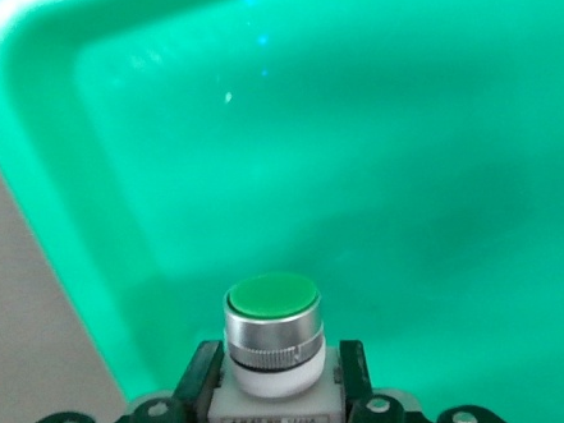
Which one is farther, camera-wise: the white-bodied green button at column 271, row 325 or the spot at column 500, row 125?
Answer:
The spot at column 500, row 125.
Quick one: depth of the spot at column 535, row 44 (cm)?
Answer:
17.9 cm.
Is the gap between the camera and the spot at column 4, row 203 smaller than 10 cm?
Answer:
No.
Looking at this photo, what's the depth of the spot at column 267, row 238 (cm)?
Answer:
20.7 cm.
